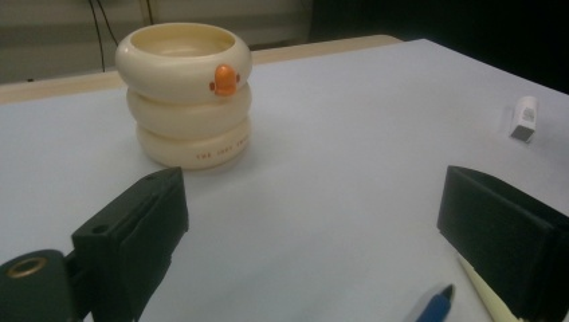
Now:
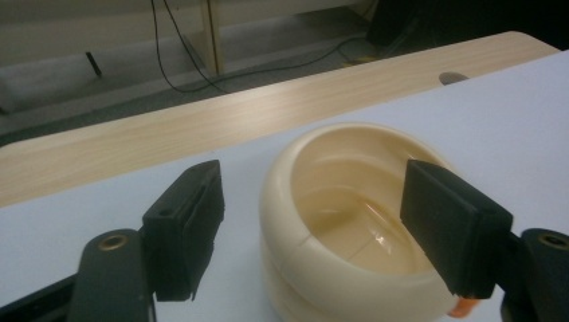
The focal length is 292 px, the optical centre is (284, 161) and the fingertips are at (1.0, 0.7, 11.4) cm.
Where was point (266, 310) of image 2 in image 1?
[140, 160]
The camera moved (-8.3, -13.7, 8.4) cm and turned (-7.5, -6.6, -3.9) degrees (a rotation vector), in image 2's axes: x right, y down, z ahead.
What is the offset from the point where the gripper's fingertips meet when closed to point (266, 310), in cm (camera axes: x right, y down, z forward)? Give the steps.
Match in image 1: (140, 160)
Lens distortion: small
Corrected for the turn = (140, 160) rotated by (7.5, 6.6, 3.9) degrees = (180, 114)
Disparity in y = 114 − 310 = -196 px
Pixels from centre = 114 − 161 = -47 px
Depth = (focal length × move down − pixels from centre × move ahead) ÷ disparity = (292 × (-13.7) − (-47) × 8.4) ÷ (-196) = (-4000.4 − (-394.8)) ÷ (-196) = -3605.6 ÷ (-196) = 18.4 cm
Right of the camera = (x − centre x) × depth ÷ focal length = (266 − 284) × 18.4 ÷ 292 = -1.1 cm
Down from the camera = (y − centre y) × depth ÷ focal length = (310 − 161) × 18.4 ÷ 292 = 9.4 cm
From the fingertips = (right, down, depth) − fingertips = (-1.1, 9.4, 18.4) − (1.0, 0.7, 11.4) = (-2.1, 8.7, 7.0) cm
Is that point where the fingertips would close? no
